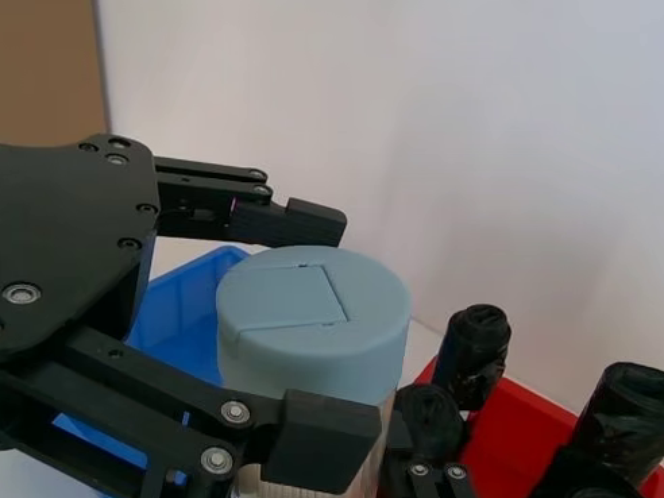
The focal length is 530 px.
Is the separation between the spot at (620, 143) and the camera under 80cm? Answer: Yep.
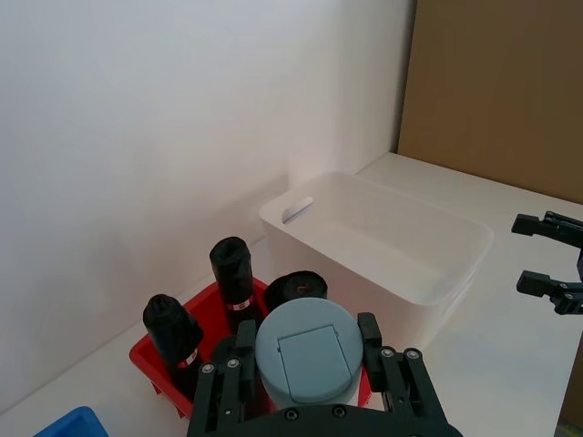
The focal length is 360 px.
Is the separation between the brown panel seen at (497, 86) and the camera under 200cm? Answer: Yep.
